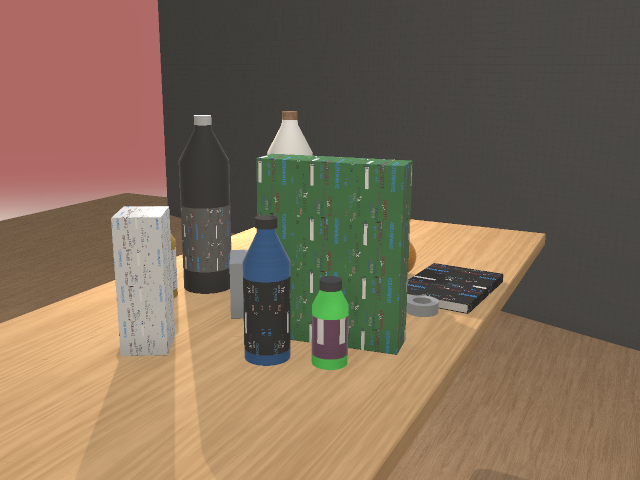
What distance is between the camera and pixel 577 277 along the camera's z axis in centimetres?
336.1

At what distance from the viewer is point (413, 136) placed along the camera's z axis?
395.8cm

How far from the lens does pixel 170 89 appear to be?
5.757 m

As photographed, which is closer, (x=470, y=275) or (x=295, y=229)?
(x=295, y=229)

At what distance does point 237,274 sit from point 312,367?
0.752 ft

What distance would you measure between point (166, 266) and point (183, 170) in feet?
0.898

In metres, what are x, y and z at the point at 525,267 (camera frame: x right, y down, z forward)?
(0.436, 0.058, 1.424)

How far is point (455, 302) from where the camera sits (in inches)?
43.92

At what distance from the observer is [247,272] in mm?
886

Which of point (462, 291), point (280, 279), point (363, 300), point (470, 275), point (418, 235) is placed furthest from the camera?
point (418, 235)

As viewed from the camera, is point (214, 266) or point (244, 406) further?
point (214, 266)

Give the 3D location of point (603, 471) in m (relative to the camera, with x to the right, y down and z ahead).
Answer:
(0.941, 0.768, 2.227)

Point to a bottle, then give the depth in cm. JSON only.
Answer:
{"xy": [205, 211], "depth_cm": 116.2}

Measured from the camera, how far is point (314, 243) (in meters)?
0.947

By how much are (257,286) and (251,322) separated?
5.3 centimetres

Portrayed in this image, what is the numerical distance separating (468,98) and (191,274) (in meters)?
2.787

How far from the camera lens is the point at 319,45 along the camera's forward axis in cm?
439.1

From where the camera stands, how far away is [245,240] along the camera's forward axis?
1.576 metres
